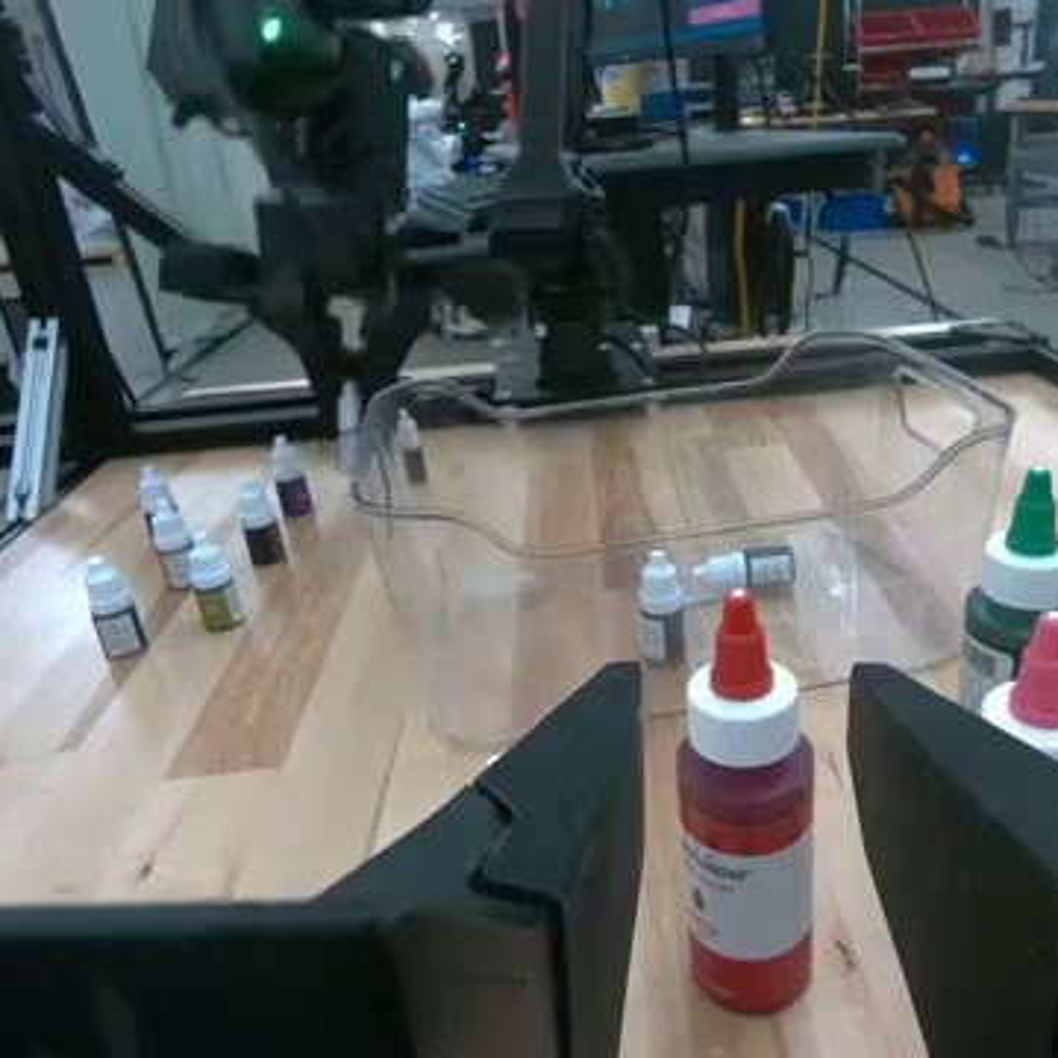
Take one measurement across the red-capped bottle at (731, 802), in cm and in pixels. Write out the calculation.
True size ≈ 3.2 cm
Opposite edges: (680, 802), (812, 802)
Size in the image = 812 - 680 = 132 px
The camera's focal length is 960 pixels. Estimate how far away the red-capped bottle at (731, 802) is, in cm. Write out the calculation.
Depth = focal length * true size / size in the image = 960 * 3.2 / 132 = 23.3 cm
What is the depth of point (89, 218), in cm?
69.2
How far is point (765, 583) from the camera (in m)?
0.347
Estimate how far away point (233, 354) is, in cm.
361.4
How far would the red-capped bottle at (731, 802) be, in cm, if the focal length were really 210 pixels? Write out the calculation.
Depth = focal length * true size / size in the image = 210 * 3.2 / 132 = 5.1 cm
